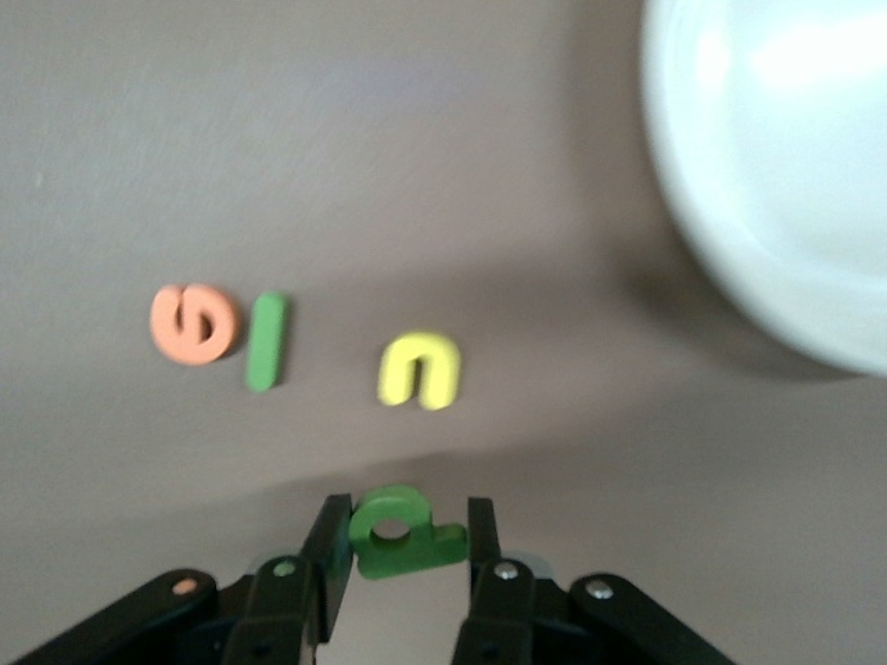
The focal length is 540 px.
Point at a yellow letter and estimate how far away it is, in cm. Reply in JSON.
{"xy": [433, 349], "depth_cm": 17.7}
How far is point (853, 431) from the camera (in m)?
0.195
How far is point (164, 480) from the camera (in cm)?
18.9
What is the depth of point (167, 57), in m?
0.162
